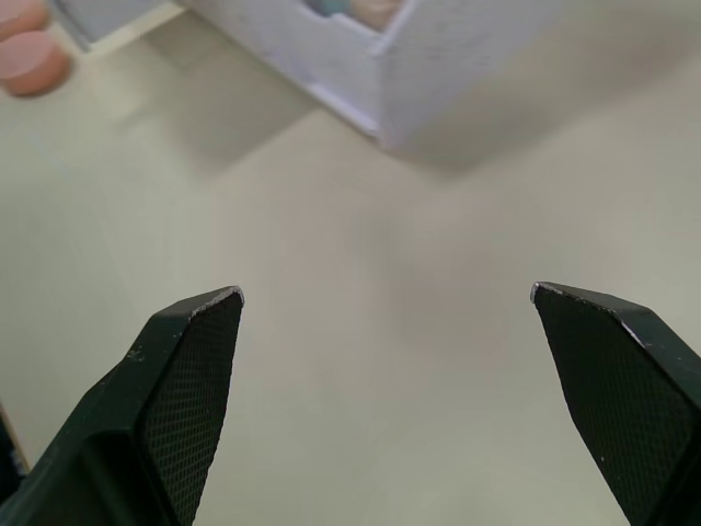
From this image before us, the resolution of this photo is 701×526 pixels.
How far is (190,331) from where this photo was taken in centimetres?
7.1

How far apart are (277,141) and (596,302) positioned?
0.21m

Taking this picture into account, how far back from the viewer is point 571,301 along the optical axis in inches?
3.36

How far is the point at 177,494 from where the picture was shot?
6.4 centimetres

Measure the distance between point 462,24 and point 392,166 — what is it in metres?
0.08

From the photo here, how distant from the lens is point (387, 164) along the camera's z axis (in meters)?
0.24

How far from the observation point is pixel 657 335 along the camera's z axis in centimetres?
6.7

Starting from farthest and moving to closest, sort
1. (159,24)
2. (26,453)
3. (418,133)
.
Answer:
(159,24) → (418,133) → (26,453)

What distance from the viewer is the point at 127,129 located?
10.98 inches

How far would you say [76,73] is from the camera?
1.041 feet

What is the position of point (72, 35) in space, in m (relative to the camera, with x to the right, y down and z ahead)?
(-0.147, -0.117, 0.224)

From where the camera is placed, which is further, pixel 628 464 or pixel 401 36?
pixel 401 36

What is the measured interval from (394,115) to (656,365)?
191mm

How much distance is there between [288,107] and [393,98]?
3.16 inches

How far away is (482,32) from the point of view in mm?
232

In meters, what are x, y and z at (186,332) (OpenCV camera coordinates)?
(-0.027, 0.012, 0.070)

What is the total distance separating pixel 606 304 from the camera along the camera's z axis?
77mm

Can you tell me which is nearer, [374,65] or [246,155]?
[374,65]

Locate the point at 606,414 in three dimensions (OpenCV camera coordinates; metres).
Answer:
(0.045, 0.027, 0.074)

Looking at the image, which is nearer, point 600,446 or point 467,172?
point 600,446

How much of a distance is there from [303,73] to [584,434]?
0.24 metres

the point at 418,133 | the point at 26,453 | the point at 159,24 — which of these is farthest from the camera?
the point at 159,24
